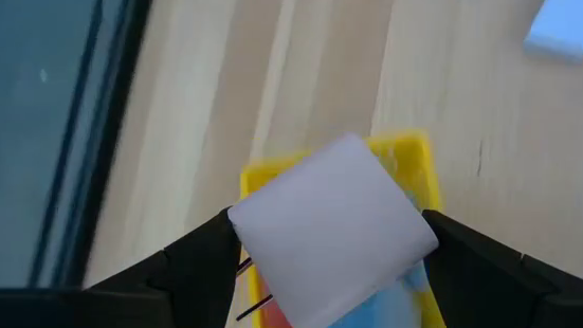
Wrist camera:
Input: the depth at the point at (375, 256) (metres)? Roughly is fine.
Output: Depth: 0.09 m.
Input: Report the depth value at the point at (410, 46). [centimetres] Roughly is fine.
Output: Depth: 25 cm.
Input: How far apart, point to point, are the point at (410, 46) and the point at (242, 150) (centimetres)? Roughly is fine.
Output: Straight line: 16 cm.
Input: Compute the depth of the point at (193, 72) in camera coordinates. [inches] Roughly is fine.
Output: Estimated at 13 in.
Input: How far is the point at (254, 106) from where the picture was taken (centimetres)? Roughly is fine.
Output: It's roughly 29 cm from the lens.
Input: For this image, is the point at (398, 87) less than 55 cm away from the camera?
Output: Yes
